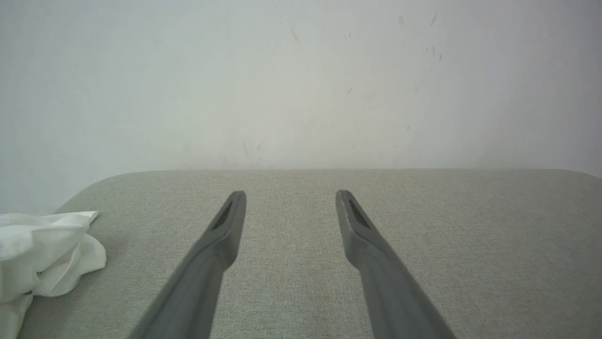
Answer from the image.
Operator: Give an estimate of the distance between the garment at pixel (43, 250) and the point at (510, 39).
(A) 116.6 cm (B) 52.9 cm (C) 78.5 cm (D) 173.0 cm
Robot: (C)
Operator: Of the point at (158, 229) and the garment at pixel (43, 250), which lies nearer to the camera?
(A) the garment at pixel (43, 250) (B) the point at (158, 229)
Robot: (A)
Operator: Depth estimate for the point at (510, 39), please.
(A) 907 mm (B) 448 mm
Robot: (B)
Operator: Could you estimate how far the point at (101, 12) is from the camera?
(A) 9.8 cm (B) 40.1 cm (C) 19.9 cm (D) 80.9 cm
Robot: (B)
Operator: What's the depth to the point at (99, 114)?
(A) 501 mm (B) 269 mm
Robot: (A)
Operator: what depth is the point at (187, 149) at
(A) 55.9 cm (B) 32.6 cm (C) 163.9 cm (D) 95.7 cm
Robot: (A)
